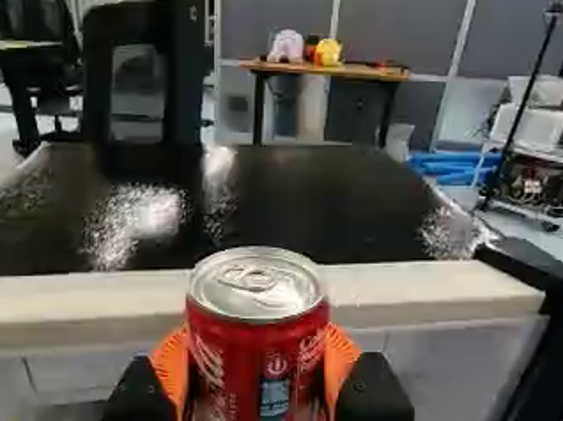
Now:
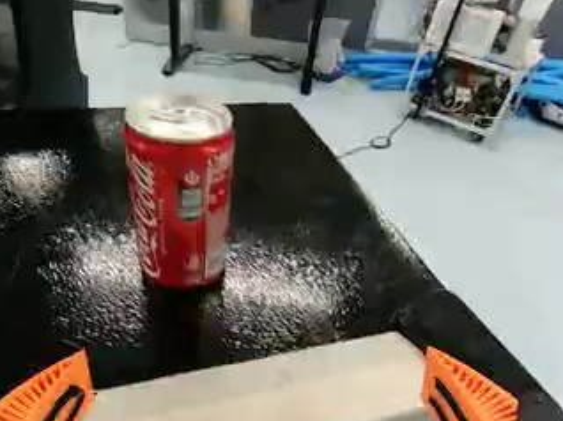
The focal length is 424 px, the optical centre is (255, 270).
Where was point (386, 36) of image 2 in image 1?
[450, 138]
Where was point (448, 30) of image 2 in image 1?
[512, 129]
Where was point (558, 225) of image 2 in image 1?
out of view
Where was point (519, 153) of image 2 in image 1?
out of view
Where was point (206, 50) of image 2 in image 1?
hidden
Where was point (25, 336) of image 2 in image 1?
[204, 246]
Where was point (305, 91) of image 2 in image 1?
hidden
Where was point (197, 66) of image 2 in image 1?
hidden
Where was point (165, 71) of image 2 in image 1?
hidden
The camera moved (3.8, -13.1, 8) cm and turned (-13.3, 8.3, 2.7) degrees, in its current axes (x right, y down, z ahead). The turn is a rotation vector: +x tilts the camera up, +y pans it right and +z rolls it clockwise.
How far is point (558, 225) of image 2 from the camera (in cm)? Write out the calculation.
Match in image 1: out of view, so can't triangulate
Depth ≈ 191.2 cm
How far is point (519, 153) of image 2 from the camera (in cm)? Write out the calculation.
Match in image 1: out of view, so can't triangulate
Depth ≈ 241.1 cm
